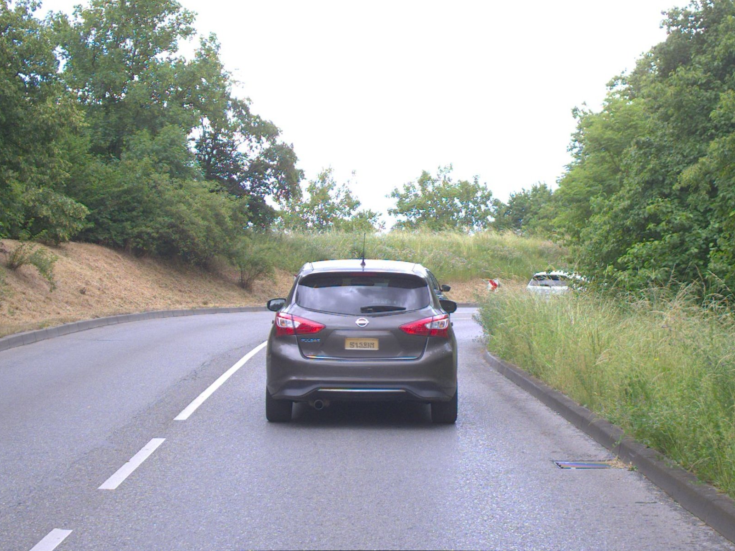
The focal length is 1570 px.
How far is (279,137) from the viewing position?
61389 mm

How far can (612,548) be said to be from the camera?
27.7 feet

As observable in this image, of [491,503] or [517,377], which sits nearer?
[491,503]

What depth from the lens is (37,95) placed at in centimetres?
3649

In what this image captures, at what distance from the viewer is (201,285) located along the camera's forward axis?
48.5m

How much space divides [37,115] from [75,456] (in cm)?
2539

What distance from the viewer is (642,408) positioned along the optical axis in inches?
482

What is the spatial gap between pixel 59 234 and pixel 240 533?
35156 mm

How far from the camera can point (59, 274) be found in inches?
1486

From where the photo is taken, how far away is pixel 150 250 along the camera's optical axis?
48355 mm

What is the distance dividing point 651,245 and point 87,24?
33.4m

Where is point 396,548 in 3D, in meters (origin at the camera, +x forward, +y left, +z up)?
(8.47, -0.16, -1.46)

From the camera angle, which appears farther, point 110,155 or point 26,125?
point 110,155

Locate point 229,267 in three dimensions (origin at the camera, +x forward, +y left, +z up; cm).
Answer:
(5239, 460, 26)

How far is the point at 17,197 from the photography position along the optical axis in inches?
1410

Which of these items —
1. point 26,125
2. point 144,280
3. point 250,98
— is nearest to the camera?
point 26,125

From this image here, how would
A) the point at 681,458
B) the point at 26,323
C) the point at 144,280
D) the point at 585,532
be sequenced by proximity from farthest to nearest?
the point at 144,280 > the point at 26,323 > the point at 681,458 > the point at 585,532

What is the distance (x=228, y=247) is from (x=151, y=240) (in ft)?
11.5

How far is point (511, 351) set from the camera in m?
23.5

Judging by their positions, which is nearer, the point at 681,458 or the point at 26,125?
the point at 681,458

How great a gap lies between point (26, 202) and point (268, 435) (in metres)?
23.4

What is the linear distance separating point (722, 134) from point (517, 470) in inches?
497

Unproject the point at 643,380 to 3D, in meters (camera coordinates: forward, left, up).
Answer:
(12.39, -2.17, -0.82)
